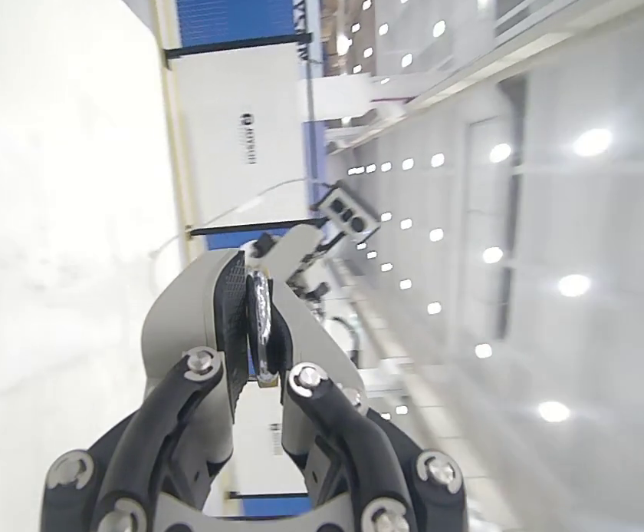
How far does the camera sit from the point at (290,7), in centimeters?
260.8cm

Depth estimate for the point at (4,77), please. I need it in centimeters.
25.1cm

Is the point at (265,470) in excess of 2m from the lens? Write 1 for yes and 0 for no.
1

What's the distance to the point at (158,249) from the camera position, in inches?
24.1in

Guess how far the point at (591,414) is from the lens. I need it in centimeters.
427.7cm

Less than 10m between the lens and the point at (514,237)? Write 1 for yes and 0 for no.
1

